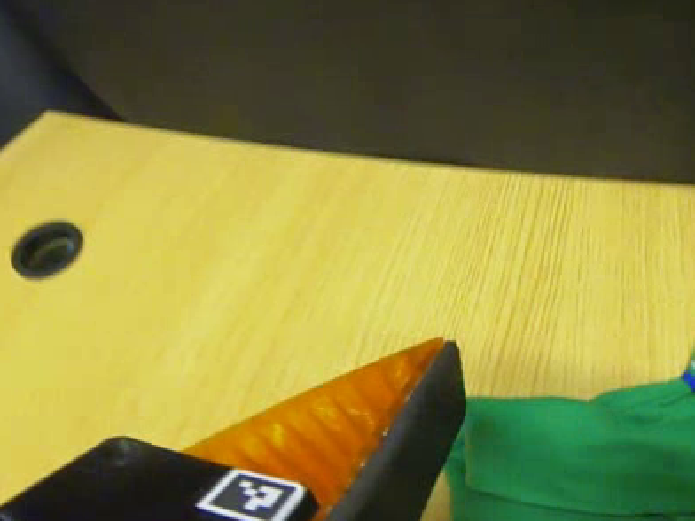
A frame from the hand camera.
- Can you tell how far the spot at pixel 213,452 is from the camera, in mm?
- ~121 mm.
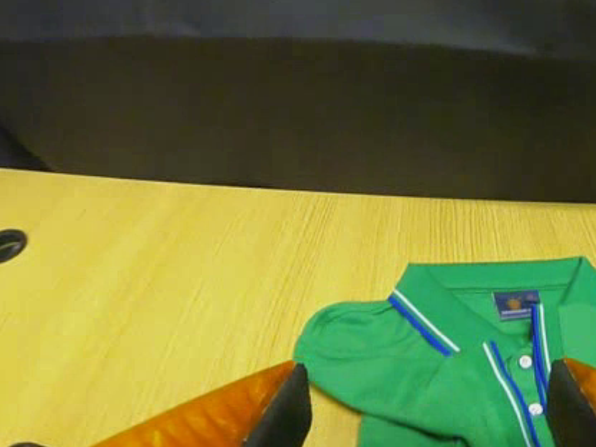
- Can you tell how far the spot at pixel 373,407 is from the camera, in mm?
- ~273 mm.
